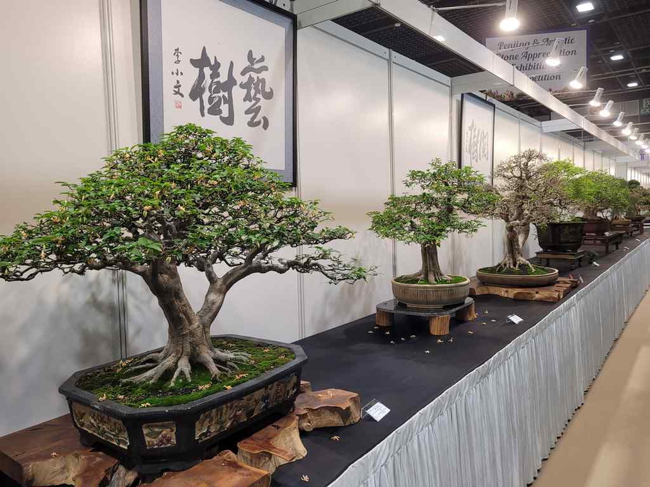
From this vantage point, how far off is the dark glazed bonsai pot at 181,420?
1.62 m
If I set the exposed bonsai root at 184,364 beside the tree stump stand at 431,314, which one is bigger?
the tree stump stand
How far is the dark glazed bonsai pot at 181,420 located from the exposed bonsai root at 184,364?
0.23 m
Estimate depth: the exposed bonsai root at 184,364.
1.81 m
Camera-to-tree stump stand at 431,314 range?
2.92 m
